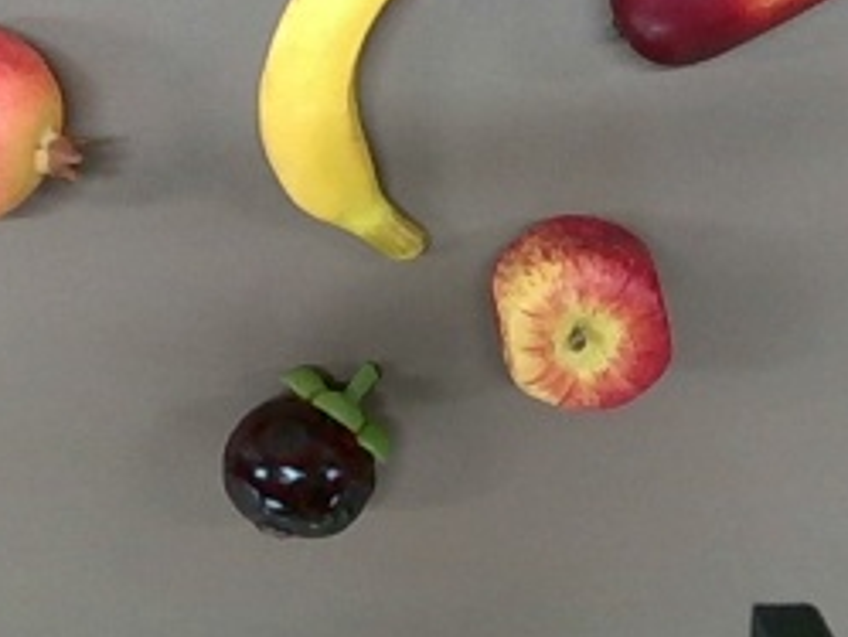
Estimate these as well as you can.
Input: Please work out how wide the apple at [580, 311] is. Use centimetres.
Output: 6.0 cm.
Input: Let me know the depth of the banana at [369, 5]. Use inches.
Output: 19.1 in.
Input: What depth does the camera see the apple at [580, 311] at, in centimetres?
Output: 48.2 cm.
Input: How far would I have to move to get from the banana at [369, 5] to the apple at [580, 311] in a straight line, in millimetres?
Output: 136 mm.
